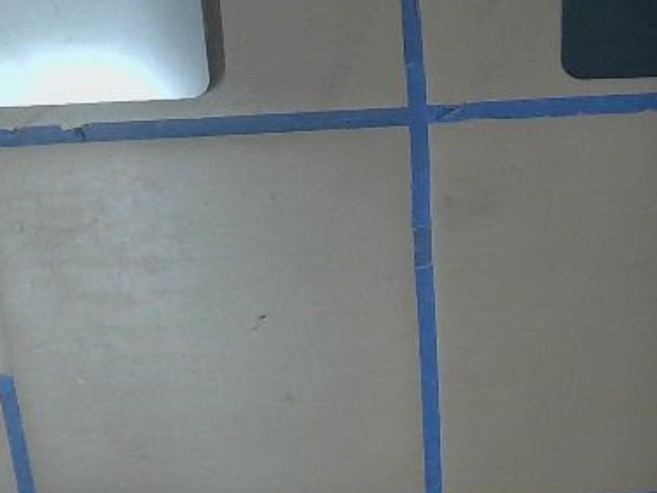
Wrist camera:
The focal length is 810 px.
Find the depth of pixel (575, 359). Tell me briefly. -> Pixel (575, 359) lies at roughly 45.7 cm from the camera.
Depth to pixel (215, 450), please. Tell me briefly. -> The z-distance from the camera to pixel (215, 450) is 49.6 cm.
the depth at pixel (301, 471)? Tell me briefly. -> The range from the camera to pixel (301, 471) is 49.5 cm.
